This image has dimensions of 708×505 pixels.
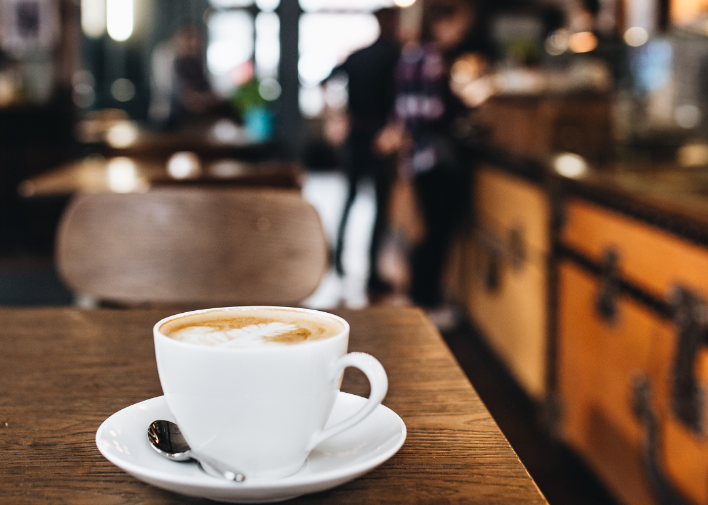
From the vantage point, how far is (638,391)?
170 cm

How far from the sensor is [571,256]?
223 centimetres

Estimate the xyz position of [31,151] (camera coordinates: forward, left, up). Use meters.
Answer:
(5.22, 2.31, 0.73)

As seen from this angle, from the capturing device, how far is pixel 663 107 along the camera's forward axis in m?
2.54

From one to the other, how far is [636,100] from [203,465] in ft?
8.02

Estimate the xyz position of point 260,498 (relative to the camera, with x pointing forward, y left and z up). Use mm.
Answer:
(410, 53, -139)

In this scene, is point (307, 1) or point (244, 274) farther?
point (307, 1)

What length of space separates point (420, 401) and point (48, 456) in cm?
28

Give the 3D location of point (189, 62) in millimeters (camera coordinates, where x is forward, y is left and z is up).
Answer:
(5762, 1302, 1504)

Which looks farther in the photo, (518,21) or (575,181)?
(518,21)

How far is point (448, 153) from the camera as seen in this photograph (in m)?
3.46

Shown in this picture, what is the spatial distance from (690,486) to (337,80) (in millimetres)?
3004

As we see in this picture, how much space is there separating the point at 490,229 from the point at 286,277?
7.07 feet

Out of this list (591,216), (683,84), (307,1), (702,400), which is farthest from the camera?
(307,1)

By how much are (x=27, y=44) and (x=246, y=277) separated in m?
4.86

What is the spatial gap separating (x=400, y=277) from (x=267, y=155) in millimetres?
1081

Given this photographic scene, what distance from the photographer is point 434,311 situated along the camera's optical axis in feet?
12.3

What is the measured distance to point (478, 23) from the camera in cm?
877

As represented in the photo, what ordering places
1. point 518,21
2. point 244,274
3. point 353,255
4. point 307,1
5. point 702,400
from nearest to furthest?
point 244,274, point 702,400, point 353,255, point 518,21, point 307,1

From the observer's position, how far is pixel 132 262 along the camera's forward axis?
47.2 inches

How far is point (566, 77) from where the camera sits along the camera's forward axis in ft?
8.93

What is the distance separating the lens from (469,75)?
738 centimetres

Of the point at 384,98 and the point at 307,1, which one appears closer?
the point at 384,98
